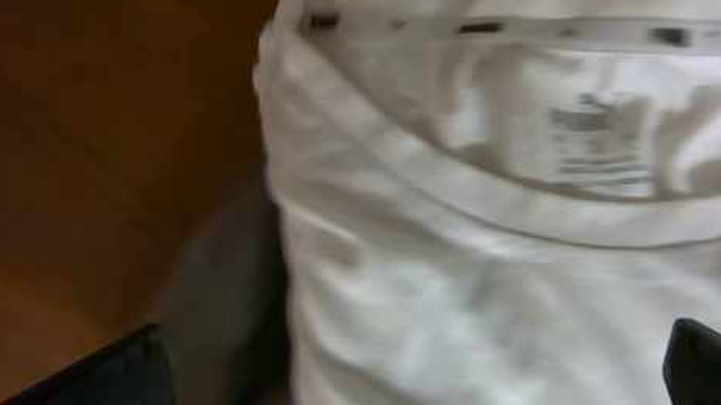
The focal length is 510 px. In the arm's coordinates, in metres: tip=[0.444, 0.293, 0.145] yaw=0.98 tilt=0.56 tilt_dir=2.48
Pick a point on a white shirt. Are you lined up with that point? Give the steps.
White shirt: at (549, 232)
Where the gripper would land: (407, 271)
Offset right in the picture ≈ 0.038 m
Offset up in the picture ≈ 0.022 m
Picture right, in the arm's axes = (cos(yaw), sin(yaw)) = (cos(0.98), sin(0.98)) = (0.557, 0.830)
Picture up, in the arm's axes = (-sin(yaw), cos(yaw)) = (-0.830, 0.557)
Move = offset right * picture right + offset up * picture up = 0.038 * (0.557, 0.830) + 0.022 * (-0.830, 0.557) = (0.003, 0.044) m
Goal = tip + move = (0.444, 0.293) + (0.003, 0.044) = (0.447, 0.337) m
Length of the move = sqrt(0.003^2 + 0.044^2) = 0.044 m
Lined up (within 0.02 m)? 0.044 >= 0.02, so no
